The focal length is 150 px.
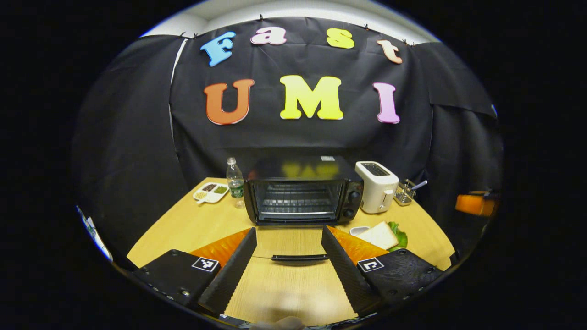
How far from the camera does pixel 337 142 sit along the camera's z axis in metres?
0.74

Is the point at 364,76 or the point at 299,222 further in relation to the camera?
the point at 364,76

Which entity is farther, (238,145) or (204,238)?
(238,145)

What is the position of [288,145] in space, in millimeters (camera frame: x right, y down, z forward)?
(-17, -131, 750)

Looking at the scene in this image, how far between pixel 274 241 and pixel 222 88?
0.88 meters

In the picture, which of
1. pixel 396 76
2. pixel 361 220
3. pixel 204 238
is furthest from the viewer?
pixel 396 76

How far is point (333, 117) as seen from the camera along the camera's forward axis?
72.1 centimetres

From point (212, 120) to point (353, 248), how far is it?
881mm

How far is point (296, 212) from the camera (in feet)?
1.47

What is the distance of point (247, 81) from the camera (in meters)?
0.65

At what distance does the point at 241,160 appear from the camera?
2.559ft

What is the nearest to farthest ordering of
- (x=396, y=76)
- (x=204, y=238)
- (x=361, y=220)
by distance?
(x=204, y=238), (x=361, y=220), (x=396, y=76)

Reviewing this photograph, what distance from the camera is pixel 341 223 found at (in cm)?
44.0

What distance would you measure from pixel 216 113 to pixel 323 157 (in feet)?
2.12

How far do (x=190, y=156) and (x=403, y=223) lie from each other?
117.0 centimetres

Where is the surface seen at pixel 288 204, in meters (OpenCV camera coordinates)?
(-0.013, 0.142, 0.487)

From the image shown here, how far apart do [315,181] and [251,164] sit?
20.08 inches

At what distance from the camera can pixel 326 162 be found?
0.48 m

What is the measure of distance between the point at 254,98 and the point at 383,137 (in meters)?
0.76

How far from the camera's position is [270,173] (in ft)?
1.32

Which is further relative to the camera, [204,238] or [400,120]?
[400,120]

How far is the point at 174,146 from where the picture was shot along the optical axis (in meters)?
0.70

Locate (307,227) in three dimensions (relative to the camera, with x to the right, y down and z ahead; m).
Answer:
(0.050, 0.216, 0.436)
